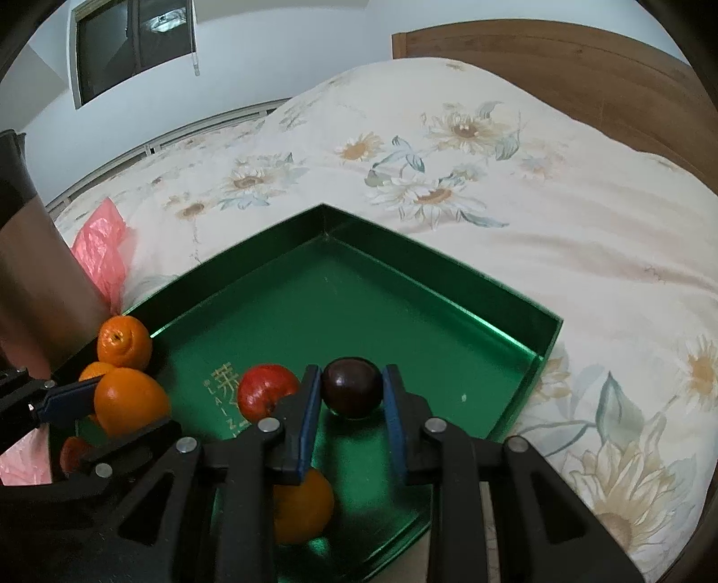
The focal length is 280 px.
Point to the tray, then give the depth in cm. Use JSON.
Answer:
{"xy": [507, 296], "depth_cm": 14.5}

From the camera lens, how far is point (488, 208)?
0.264 meters

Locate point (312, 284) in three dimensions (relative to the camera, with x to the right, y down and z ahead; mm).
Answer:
(-30, -13, 210)

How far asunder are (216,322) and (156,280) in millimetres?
109

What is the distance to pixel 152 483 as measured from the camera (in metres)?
0.046

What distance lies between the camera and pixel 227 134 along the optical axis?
0.863 m

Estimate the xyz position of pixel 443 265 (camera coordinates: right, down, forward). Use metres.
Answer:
(0.060, -0.023, 0.174)

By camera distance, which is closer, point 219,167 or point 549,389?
point 549,389

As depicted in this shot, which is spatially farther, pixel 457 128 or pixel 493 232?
pixel 457 128

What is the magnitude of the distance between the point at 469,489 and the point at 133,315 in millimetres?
229

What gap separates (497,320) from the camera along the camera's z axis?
0.516 feet

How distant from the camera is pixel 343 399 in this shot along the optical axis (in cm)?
11.0

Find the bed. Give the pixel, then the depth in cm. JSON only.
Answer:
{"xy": [561, 189], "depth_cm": 25.7}

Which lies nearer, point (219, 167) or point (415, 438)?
point (415, 438)

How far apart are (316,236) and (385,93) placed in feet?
1.530

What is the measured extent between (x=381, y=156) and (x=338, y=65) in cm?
170.8

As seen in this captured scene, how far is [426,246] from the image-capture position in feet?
0.588

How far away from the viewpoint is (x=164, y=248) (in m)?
0.268

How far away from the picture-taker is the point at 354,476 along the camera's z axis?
0.108 meters
